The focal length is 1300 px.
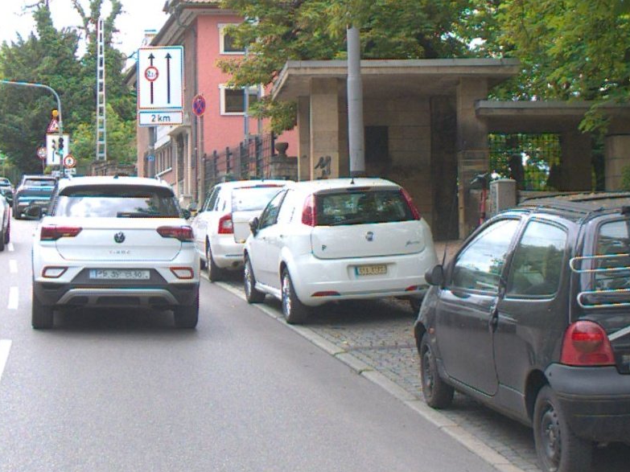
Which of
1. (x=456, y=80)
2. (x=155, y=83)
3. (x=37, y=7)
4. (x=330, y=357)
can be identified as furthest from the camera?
(x=37, y=7)

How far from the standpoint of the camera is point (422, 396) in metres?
9.66

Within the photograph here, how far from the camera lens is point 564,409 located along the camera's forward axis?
7.09 m

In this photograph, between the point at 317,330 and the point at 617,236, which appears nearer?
the point at 617,236

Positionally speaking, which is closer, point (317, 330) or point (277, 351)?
point (277, 351)

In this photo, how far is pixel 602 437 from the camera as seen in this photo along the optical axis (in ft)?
22.0

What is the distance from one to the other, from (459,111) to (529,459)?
1849 cm

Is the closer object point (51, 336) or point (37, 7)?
point (51, 336)

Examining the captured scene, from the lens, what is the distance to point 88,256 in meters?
12.5

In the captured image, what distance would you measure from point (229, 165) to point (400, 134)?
14010 mm

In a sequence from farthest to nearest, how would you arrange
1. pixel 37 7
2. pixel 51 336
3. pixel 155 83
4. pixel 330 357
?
pixel 37 7, pixel 155 83, pixel 51 336, pixel 330 357

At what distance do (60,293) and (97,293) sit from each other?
38 cm

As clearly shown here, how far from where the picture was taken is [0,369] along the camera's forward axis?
34.9 feet

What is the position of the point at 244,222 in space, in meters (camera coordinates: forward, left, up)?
(19.11, 1.05, 0.19)

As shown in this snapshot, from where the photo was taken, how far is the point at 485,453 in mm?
7894

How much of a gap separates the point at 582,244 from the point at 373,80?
1873 cm

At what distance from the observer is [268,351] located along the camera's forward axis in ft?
40.1

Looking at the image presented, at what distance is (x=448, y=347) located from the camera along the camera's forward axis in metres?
8.93

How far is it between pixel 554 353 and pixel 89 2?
235 feet

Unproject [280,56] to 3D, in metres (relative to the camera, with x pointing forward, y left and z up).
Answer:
(29.26, 0.78, 3.87)

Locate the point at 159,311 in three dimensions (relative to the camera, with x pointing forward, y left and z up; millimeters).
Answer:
(12824, 1536, -714)

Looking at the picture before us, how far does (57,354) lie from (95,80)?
2550 inches

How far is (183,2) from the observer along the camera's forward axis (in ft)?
167
